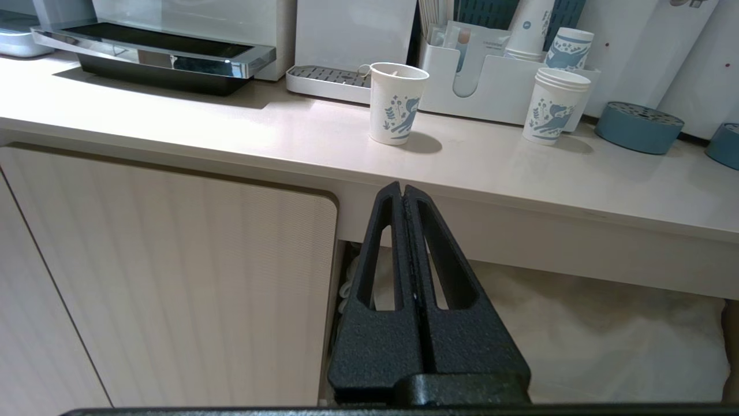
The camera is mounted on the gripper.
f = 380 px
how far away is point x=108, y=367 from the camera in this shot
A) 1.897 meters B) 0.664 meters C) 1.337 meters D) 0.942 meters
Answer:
B
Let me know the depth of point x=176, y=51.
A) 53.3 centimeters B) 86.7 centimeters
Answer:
A
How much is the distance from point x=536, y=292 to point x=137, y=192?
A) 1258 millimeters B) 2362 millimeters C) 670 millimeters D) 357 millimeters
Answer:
C
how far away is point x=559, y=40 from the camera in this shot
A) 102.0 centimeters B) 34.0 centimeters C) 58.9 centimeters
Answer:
C
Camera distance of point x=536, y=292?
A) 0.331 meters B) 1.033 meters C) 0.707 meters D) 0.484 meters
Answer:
C
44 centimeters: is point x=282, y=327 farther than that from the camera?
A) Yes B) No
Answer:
A
